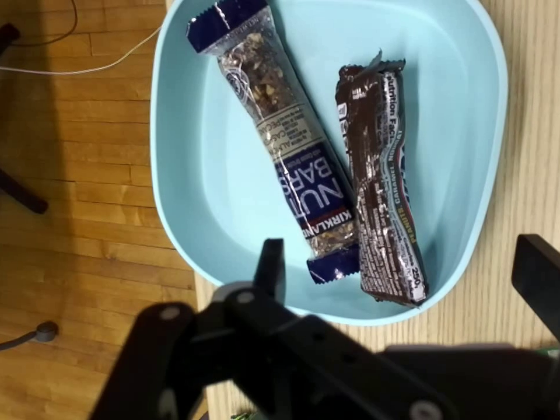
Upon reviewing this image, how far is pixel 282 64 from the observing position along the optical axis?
0.233 m

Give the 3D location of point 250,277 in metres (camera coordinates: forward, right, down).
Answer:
(0.270, -0.018, 0.042)

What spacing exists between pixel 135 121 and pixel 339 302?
1175 millimetres

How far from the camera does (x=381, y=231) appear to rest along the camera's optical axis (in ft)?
0.640

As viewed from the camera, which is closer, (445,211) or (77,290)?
(445,211)

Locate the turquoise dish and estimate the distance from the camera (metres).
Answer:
(222,181), 0.284 metres

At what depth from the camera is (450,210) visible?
225mm

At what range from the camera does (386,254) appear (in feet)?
0.640

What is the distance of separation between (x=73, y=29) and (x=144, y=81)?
0.909 feet

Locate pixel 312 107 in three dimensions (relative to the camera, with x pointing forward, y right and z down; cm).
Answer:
(24.6, 1.9, -5.9)

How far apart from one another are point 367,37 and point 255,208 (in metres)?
0.123

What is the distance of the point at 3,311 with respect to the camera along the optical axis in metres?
1.700

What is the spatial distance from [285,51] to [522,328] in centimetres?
20.6

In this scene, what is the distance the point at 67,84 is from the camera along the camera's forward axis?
1.354m

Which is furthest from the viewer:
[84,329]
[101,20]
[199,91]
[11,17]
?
[84,329]

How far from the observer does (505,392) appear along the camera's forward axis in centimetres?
8.0

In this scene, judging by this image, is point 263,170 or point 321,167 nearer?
point 321,167

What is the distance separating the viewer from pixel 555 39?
197mm
